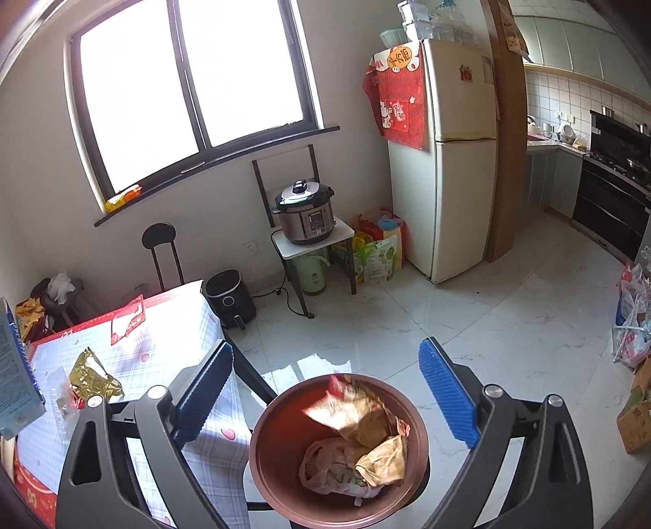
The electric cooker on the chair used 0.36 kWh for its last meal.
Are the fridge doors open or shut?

Both fridge doors are shut.

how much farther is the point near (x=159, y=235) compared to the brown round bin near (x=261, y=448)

~78.3 cm

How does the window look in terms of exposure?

Overexposed, blown out to white

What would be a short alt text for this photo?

Robot gripper above a bin in a home

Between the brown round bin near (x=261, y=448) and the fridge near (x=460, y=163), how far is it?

~132.0 cm

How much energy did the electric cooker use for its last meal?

0.36 kWh

